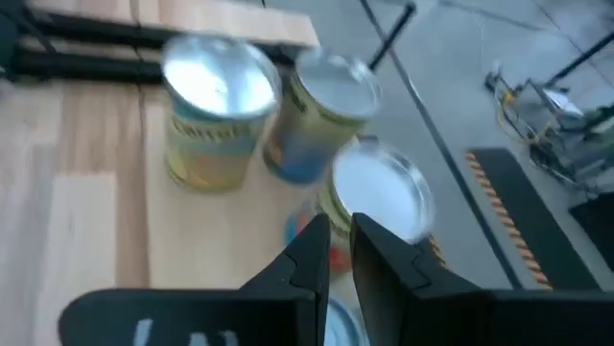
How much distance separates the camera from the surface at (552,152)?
80.3 inches.

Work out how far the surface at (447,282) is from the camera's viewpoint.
2.4 inches.

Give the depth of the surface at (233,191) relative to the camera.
9.8 inches.

